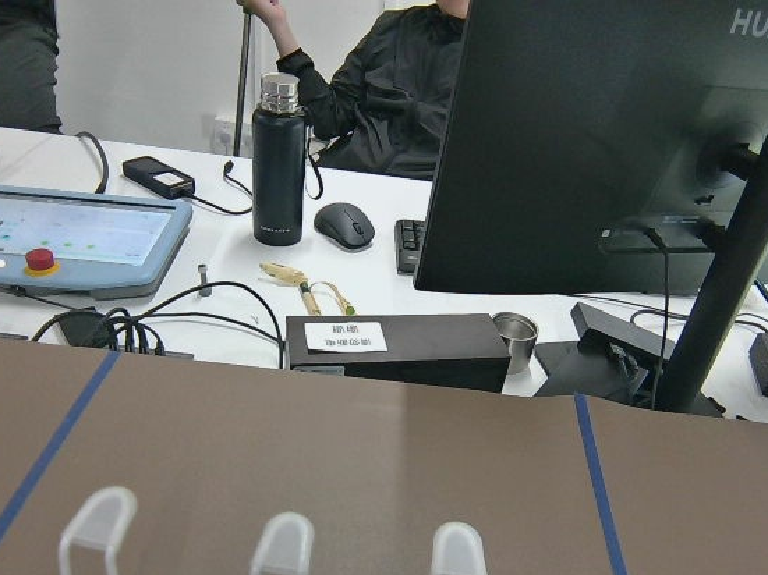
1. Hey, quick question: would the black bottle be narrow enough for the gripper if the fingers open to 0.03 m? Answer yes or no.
No
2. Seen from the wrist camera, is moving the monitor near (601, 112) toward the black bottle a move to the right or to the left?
left
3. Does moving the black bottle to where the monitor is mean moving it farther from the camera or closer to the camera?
closer
